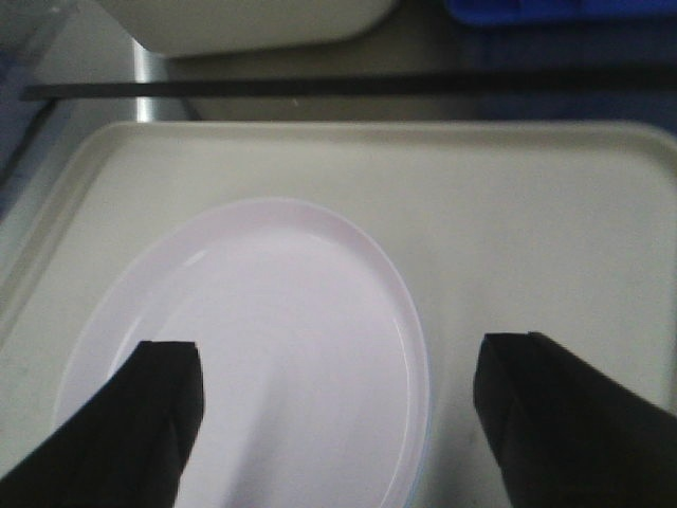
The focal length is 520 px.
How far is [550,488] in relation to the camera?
71mm

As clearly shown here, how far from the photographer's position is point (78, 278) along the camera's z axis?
340mm

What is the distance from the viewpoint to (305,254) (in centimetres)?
26.7

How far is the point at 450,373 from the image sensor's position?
0.700 feet

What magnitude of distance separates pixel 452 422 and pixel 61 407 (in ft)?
0.609

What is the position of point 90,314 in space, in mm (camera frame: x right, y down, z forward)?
(-150, 48, 320)

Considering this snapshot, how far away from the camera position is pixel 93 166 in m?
0.403

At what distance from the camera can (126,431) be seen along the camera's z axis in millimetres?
82

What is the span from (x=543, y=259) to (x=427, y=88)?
0.130 m

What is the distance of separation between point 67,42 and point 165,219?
1.053 feet

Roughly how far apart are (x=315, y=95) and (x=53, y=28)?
39.7cm

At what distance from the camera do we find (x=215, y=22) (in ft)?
1.140

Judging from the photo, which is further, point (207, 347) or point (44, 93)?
point (44, 93)

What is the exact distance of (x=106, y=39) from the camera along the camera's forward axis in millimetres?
508

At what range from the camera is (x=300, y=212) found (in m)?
0.264

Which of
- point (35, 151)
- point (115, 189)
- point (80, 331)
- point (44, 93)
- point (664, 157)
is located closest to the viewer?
point (664, 157)

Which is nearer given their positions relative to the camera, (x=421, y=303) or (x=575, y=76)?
(x=421, y=303)

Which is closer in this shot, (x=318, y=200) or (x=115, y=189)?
(x=318, y=200)

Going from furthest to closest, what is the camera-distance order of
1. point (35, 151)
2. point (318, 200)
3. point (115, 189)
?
point (35, 151)
point (115, 189)
point (318, 200)

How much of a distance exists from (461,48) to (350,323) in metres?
0.180

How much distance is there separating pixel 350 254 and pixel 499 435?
0.531 ft

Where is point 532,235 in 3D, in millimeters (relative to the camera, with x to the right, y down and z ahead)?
(87, 0, 233)

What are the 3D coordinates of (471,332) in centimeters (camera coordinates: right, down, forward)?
(5.6, 4.1, 22.0)
